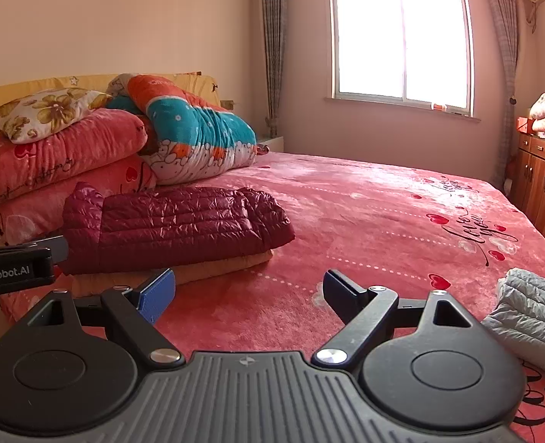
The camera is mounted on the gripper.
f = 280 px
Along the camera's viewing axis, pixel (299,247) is 69.4 cm out.
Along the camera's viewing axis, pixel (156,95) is 98.8 cm out.
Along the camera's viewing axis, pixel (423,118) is 209.6 cm out.
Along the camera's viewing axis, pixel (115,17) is 107.1 cm out.
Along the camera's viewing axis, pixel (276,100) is 238.9 cm out.
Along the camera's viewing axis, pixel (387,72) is 211.8 cm out.
